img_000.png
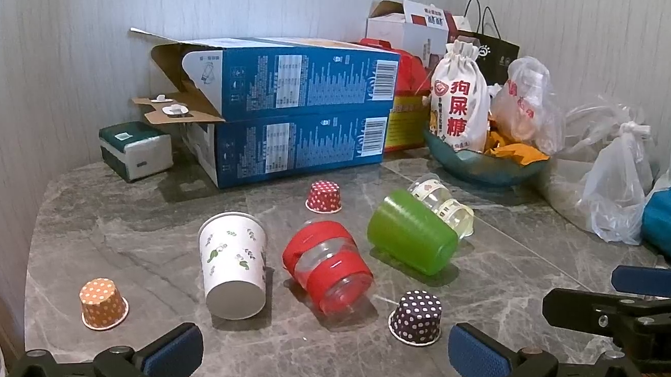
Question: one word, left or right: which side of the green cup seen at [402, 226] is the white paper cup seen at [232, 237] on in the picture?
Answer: left

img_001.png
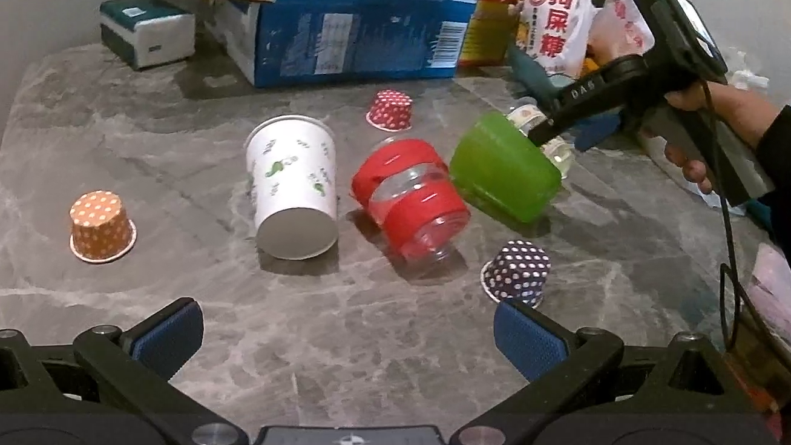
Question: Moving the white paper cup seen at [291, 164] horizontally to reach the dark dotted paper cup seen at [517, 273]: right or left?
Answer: right

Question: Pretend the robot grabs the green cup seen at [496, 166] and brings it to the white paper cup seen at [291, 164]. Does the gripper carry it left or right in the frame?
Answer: left

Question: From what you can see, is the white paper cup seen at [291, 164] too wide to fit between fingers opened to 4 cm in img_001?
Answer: yes

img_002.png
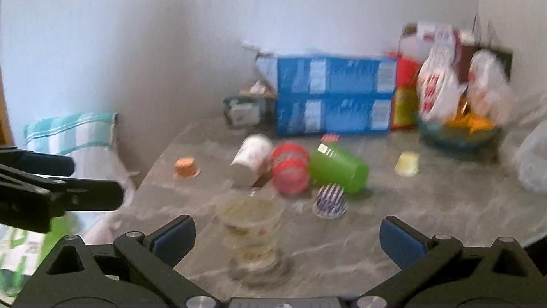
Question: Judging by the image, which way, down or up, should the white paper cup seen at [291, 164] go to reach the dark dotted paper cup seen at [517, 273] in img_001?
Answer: down

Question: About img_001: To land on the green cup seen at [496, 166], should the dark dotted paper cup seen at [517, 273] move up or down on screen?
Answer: up

